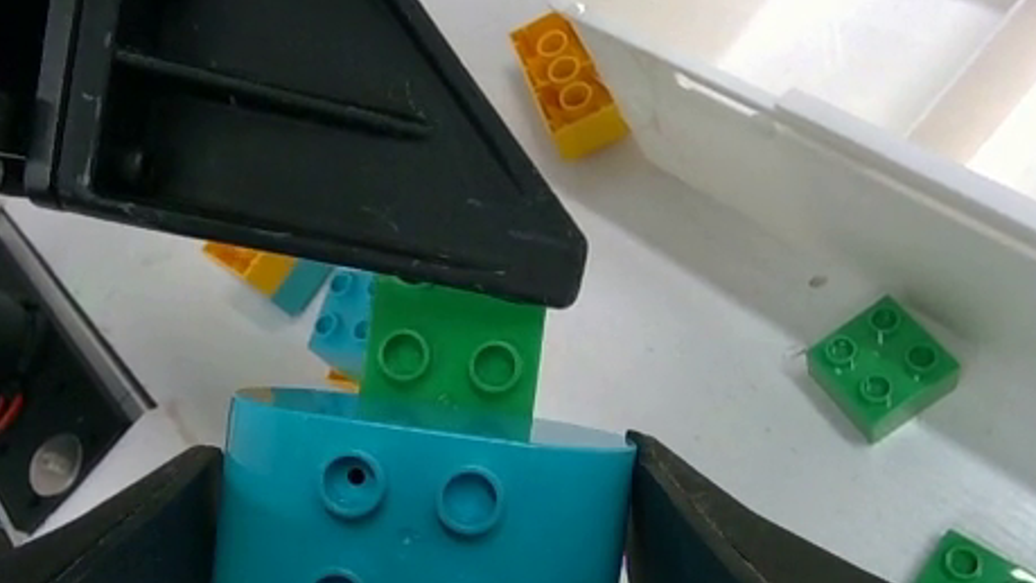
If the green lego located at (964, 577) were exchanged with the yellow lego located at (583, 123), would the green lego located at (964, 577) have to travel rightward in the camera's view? No.
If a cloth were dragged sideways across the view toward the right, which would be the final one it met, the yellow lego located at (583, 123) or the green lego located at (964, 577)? The green lego.
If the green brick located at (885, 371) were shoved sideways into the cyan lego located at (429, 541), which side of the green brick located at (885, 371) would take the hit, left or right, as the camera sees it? Left.
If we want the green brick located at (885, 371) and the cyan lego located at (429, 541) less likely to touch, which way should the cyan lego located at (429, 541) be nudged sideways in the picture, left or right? Left.
